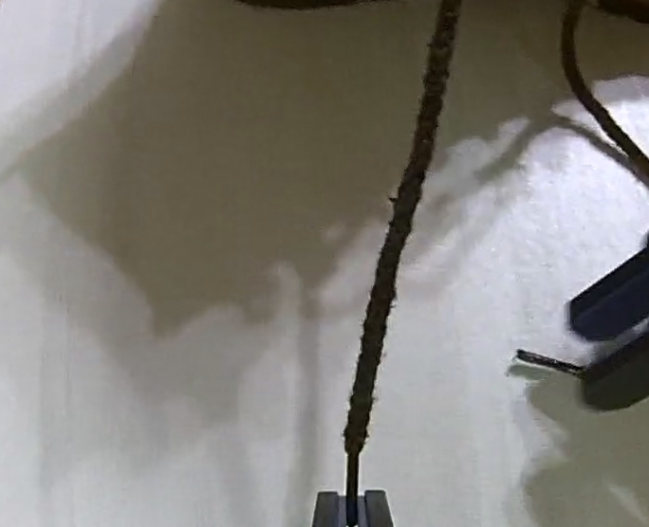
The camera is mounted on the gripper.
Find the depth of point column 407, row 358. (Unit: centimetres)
21.3 centimetres.
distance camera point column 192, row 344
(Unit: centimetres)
21.9 centimetres.
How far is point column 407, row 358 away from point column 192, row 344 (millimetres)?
67 millimetres.
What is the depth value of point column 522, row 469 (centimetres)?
19.7 centimetres.
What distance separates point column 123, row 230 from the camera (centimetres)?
23.6 centimetres.
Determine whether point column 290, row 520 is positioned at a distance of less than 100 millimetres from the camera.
Nope.
